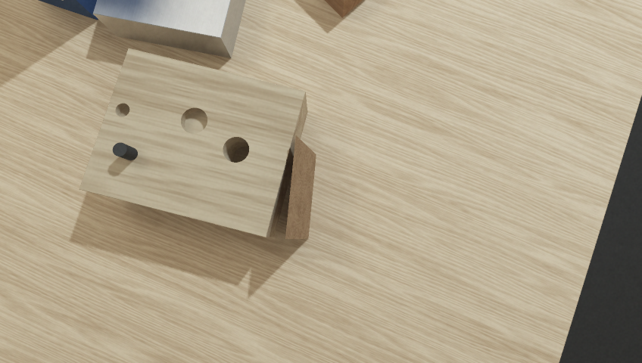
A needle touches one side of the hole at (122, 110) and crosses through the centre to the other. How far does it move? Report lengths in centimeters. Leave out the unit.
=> 1.4
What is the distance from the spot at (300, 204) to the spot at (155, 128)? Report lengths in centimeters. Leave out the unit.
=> 15.5
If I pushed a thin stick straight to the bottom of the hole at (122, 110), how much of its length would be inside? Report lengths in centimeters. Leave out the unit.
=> 0.9
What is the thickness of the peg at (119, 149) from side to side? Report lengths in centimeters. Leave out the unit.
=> 1.3
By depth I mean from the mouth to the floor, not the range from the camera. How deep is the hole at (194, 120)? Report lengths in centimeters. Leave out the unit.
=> 1.0
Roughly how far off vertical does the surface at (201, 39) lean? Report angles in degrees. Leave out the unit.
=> 0
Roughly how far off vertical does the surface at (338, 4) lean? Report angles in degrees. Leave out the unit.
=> 0
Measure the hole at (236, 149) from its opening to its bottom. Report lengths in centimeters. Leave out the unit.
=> 3.9
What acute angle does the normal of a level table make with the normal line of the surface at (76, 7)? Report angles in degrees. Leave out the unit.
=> 90
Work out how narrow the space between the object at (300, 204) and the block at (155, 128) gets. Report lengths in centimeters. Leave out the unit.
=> 0.4
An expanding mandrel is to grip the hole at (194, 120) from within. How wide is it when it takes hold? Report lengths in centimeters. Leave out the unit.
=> 2.5
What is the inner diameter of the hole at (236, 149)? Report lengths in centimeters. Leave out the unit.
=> 2.5
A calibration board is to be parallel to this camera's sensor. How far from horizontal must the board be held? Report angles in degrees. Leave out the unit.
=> 8
